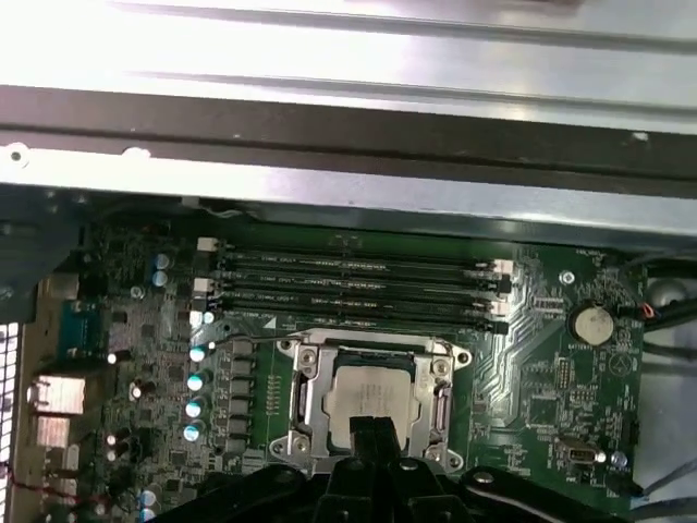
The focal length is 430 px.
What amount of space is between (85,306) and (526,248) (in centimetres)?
23.6

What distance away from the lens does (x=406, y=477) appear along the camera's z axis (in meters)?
0.11

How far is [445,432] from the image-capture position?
22.4 centimetres

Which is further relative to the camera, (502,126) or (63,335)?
(63,335)

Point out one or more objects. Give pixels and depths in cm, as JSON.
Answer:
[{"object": "cpu", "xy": [375, 393], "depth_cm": 22.1}]

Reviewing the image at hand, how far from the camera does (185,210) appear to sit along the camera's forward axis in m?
0.21

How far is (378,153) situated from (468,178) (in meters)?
0.02

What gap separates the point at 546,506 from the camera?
0.10 meters

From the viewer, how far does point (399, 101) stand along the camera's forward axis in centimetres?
25.7

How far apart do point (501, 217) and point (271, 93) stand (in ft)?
0.70

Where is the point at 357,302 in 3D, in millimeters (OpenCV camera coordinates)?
(6, 19, 228)

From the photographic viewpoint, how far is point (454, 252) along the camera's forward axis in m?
0.23

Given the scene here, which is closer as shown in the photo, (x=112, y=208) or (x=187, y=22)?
(x=112, y=208)

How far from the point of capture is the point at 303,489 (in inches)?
4.19

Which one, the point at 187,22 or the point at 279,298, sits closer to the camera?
the point at 279,298

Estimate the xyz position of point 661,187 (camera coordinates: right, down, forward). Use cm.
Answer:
(5.9, -1.4, 7.9)

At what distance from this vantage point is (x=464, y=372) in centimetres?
22.9

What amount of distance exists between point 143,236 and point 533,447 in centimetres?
23.7
